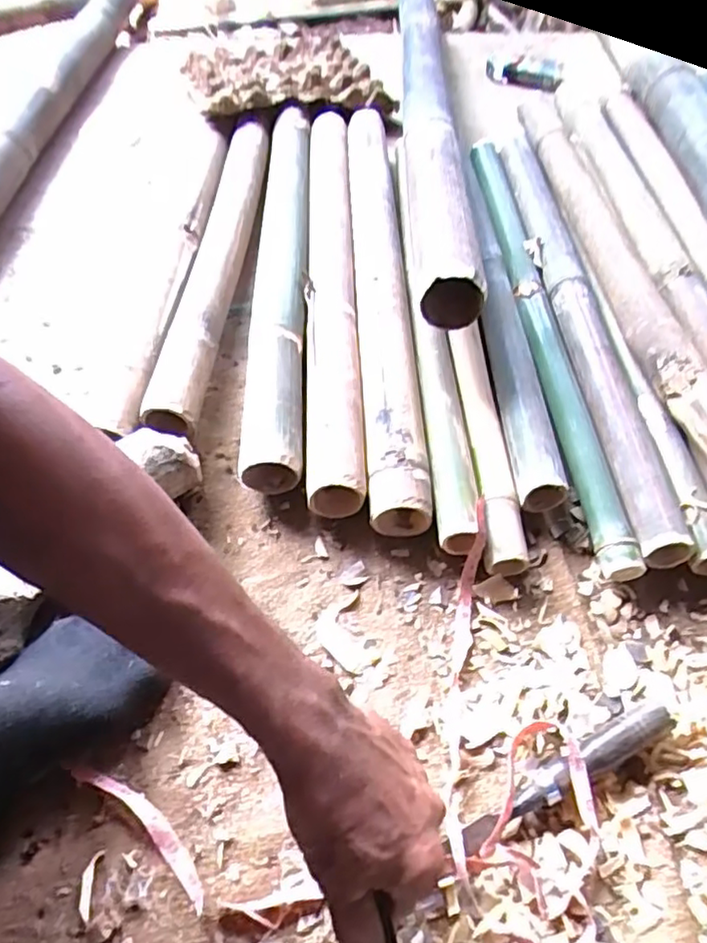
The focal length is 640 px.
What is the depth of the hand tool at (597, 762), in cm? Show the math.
Edge pixels: (463, 840), (667, 710)
Physical size across the view ~ 16.8 cm
Apparent size = sqrt((667 - 463)**2 + (840 - 710)**2) = 242 px
Depth = focal length * physical size / apparent size = 640 * 16.8 / 242 = 44.4 cm
